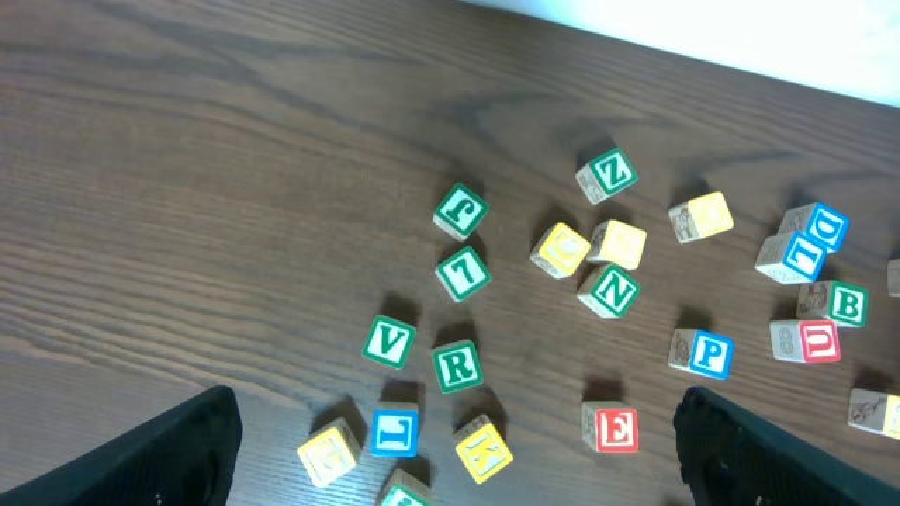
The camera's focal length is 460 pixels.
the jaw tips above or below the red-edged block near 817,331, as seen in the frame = below
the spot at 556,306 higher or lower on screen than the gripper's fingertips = higher
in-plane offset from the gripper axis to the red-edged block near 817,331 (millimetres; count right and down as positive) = [276, 131]
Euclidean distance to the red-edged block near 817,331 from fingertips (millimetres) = 371
